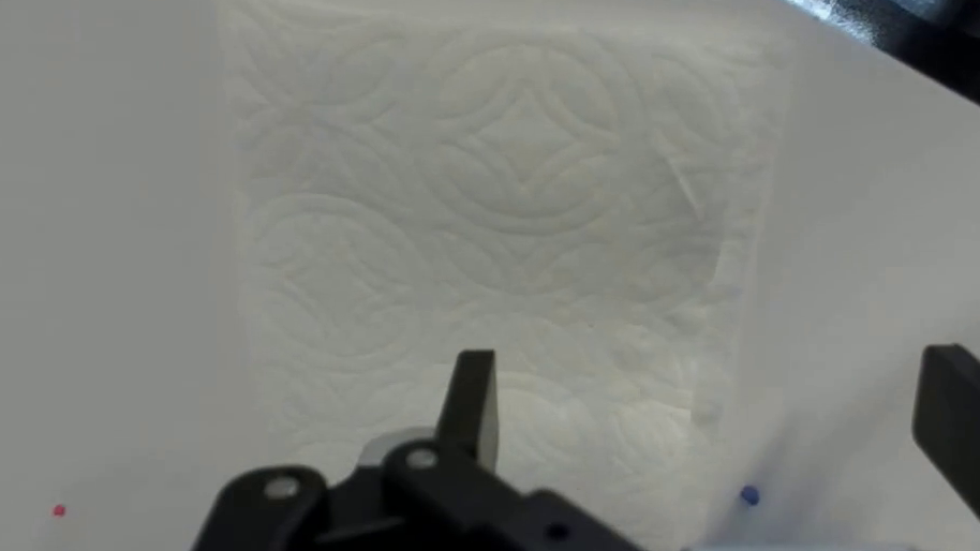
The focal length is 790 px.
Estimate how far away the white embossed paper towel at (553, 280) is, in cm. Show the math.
Real size ≈ 14.6 cm
Edge pixels: (241, 243), (737, 303)
Size in pixels = √((737 − 241)² + (303 − 243)²) = 500 px
Depth = focal length × real size ÷ size in pixels = 790 × 14.6 ÷ 500 = 23.1 cm
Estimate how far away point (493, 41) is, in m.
0.203
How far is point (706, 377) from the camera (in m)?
0.237
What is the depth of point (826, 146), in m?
0.206
